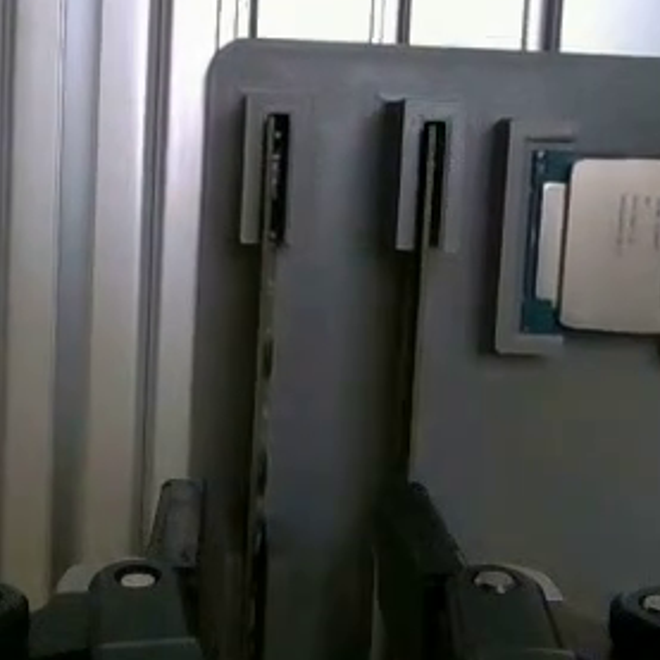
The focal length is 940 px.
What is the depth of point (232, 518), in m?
0.246
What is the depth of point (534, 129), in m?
0.227
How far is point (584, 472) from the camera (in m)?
0.243
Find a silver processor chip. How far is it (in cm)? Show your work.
Position in the image: (644, 218)
Edge pixels: (636, 331), (645, 160)
Span in pixels = √((645 - 636)² + (331 - 160)²) = 171 px
Actual span ≈ 4.2 cm
Depth = focal length × actual span / span in pixels = 940 × 4.2 / 171 = 23.1 cm
